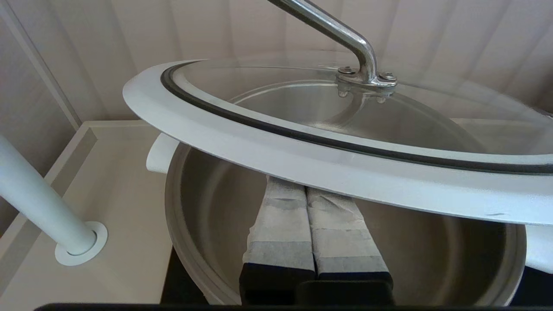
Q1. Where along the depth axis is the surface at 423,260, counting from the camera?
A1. 304 mm

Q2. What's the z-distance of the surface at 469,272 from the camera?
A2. 252 mm

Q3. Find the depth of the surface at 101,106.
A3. 462 mm

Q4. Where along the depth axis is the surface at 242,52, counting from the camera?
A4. 409 mm

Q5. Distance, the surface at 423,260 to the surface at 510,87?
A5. 366 mm

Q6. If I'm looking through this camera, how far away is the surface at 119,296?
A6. 296 mm

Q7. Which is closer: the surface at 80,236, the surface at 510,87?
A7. The surface at 80,236

